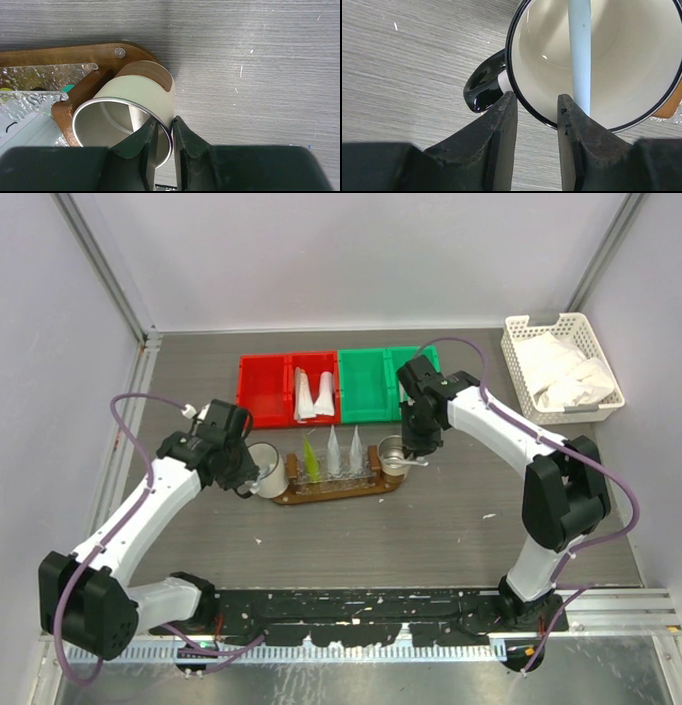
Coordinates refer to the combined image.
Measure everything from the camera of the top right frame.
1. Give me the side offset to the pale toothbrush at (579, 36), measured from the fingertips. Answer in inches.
0.9 inches right
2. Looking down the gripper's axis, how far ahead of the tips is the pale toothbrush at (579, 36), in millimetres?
22 millimetres
